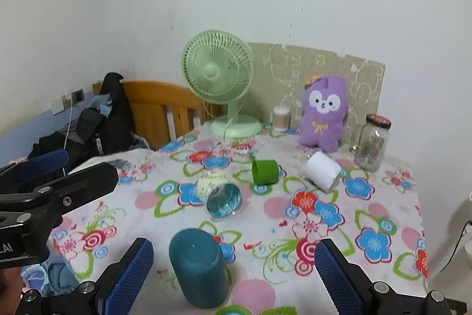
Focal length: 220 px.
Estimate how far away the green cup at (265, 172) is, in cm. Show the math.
Physical size: about 5.2 cm
Edges: (265, 160), (265, 184)
Size in pixels = 184 - 160 = 24 px
Distance from the camera = focal length * physical size / size in pixels = 220 * 5.2 / 24 = 47.7 cm
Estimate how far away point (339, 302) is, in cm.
7.9
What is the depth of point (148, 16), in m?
0.748
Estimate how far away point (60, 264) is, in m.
0.519
